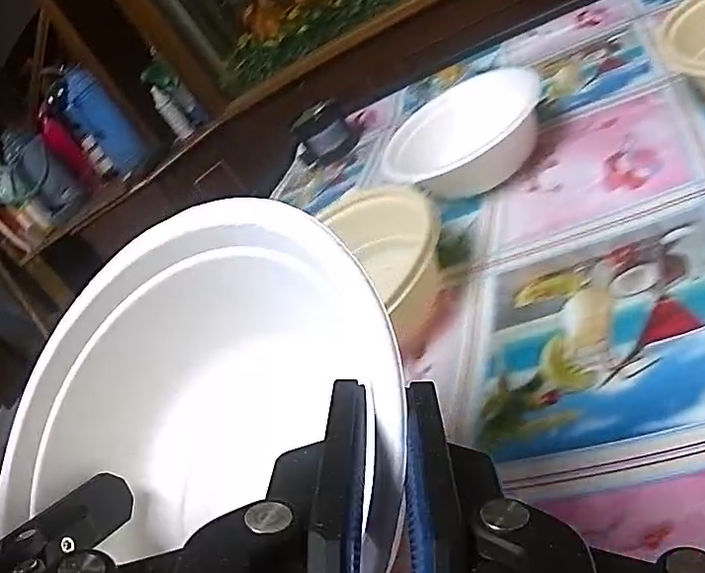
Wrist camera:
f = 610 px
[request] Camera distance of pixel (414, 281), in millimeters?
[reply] 309 mm.
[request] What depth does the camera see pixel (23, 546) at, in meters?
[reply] 0.146 m.
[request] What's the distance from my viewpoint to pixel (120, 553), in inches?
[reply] 7.4 in.
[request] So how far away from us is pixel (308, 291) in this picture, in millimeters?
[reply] 170 mm.
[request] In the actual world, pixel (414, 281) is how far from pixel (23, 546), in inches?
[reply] 8.7 in.
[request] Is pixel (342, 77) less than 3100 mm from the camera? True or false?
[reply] True.
